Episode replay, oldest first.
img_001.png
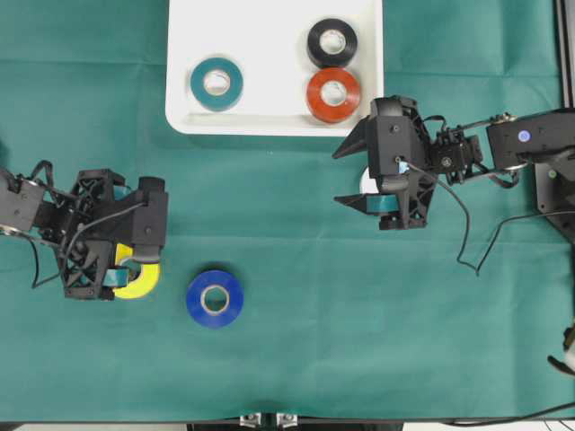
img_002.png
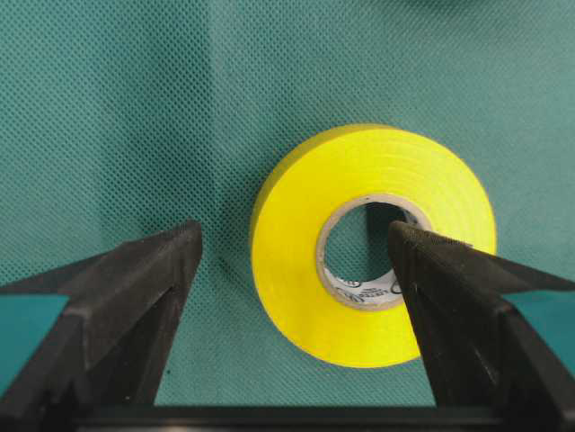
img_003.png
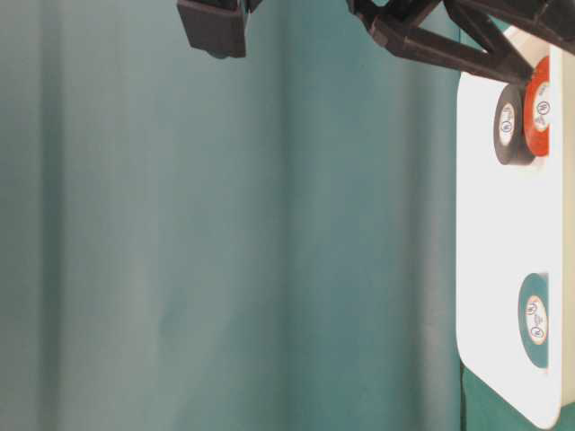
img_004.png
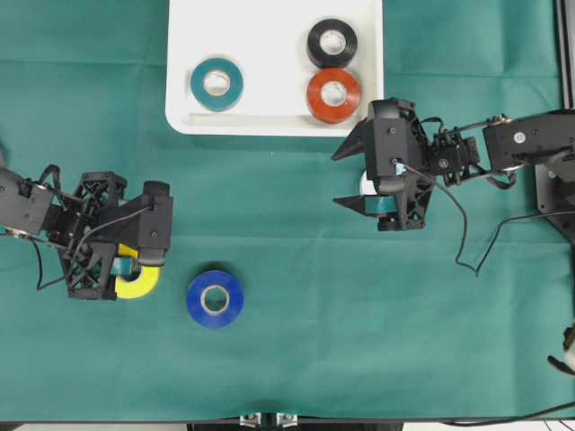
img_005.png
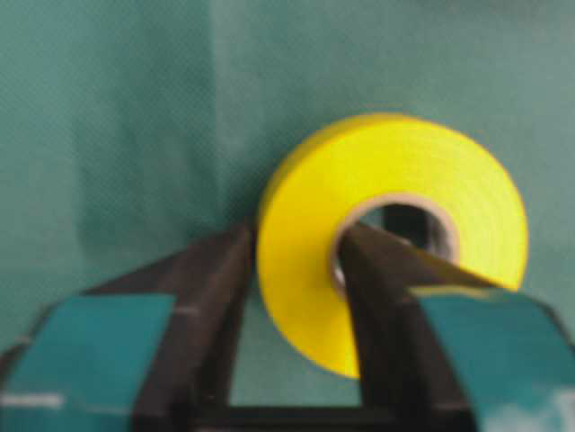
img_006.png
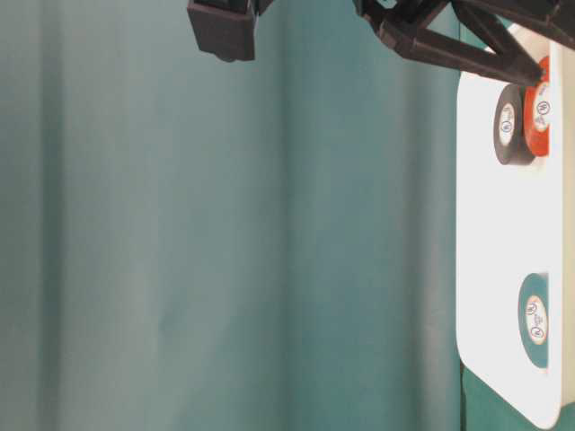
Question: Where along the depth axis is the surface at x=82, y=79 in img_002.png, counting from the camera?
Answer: 16.7 centimeters.

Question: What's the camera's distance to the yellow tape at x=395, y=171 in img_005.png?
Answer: 14.3 centimeters.

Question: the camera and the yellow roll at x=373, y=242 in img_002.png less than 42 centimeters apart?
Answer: Yes.

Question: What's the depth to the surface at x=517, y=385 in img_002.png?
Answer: 9.0 centimeters.

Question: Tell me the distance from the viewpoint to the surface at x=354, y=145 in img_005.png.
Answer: 14.1 centimeters.

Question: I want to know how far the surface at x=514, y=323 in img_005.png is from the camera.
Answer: 7.9 centimeters.

